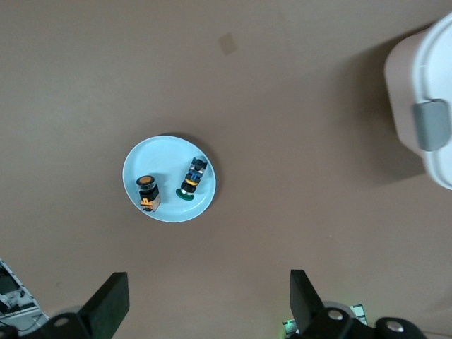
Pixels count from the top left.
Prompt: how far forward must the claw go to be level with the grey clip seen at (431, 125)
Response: Looks like 18.1cm.

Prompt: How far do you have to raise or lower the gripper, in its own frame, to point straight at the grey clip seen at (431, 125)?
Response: The gripper should go 10.5cm up.

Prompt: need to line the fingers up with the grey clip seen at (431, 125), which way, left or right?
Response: Pretty sure it's right.

